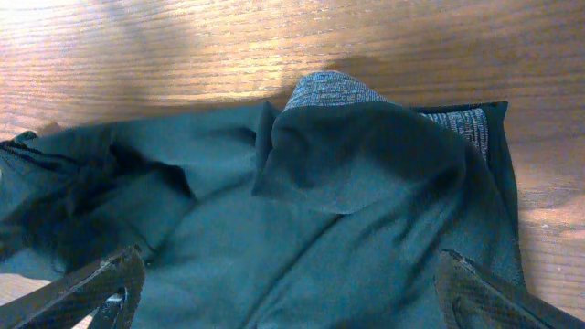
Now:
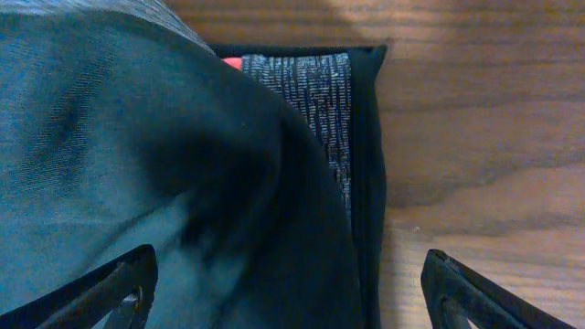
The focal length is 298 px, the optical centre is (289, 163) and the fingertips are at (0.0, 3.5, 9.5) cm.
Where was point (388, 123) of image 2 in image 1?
[514, 151]
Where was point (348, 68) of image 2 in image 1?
[484, 118]
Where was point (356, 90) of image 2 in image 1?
[491, 130]
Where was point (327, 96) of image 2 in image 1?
[471, 135]
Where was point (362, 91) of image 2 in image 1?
[495, 131]
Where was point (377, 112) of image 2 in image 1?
[506, 144]
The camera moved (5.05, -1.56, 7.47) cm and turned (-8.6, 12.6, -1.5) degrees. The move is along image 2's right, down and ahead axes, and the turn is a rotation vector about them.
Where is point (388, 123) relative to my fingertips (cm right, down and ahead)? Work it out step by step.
In image 1: (514, 151)
Lens distortion: small
Corrected for the turn = (514, 151) rotated by (8.6, -12.6, 1.5) degrees = (428, 114)
Shift in x = 428 - 388 = 40 px
Pixels from centre = 428 - 289 = 139 px
Depth = (focal length * move right - pixels from centre * move ahead) / shift = (298 * 5.05 - 139 * 7.47) / 40 = (1504.9 - 1038.33) / 40 = 466.57 / 40 = 11.7 cm
Right of the camera = (x - centre x) * depth / focal length = (388 - 289) * 11.7 / 298 = 3.9 cm
Down from the camera = (y - centre y) * depth / focal length = (123 - 163) * 11.7 / 298 = -1.6 cm
Offset = (right, down, depth) - fingertips = (3.9, -1.6, 11.7) - (0.0, 3.5, 9.5) = (3.9, -5.1, 2.2) cm
Would closing now pinch that exact spot? no
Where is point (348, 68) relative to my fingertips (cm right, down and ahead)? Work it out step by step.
In image 1: (484, 118)
Lens distortion: small
Corrected for the turn = (484, 118) rotated by (8.6, -12.6, 1.5) degrees = (407, 82)
Shift in x = 407 - 348 = 59 px
Pixels from centre = 407 - 289 = 118 px
Depth = (focal length * move right - pixels from centre * move ahead) / shift = (298 * 5.05 - 118 * 7.47) / 59 = (1504.9 - 881.46) / 59 = 623.44 / 59 = 10.6 cm
Right of the camera = (x - centre x) * depth / focal length = (348 - 289) * 10.6 / 298 = 2.1 cm
Down from the camera = (y - centre y) * depth / focal length = (68 - 163) * 10.6 / 298 = -3.4 cm
Offset = (right, down, depth) - fingertips = (2.1, -3.4, 10.6) - (0.0, 3.5, 9.5) = (2.1, -6.9, 1.1) cm
Would closing now pinch that exact spot? no
